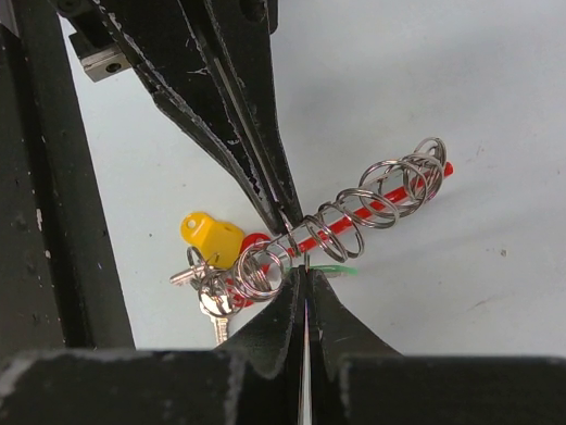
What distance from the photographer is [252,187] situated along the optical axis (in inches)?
6.13

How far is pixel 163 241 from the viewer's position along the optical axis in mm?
289

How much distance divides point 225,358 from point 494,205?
0.28 metres

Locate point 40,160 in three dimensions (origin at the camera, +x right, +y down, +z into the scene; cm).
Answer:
(-17.2, -3.7, 31.2)

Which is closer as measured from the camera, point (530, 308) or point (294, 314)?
point (294, 314)

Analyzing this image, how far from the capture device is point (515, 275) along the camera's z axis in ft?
0.88

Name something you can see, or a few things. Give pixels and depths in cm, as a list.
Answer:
- yellow tag [210, 237]: 27.8 cm

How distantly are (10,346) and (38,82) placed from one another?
0.19m

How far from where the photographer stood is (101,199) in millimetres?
299

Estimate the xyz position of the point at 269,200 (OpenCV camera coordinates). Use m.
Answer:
(-0.005, -0.004, 0.161)

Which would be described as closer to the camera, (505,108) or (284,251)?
(284,251)

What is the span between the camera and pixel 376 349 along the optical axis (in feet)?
0.26

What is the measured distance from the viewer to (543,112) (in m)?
0.29

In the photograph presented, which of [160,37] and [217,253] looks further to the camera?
[217,253]

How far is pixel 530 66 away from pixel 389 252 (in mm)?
168

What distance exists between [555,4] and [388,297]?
0.24m

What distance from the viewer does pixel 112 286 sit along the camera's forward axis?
29.6 centimetres

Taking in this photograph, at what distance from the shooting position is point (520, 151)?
283mm
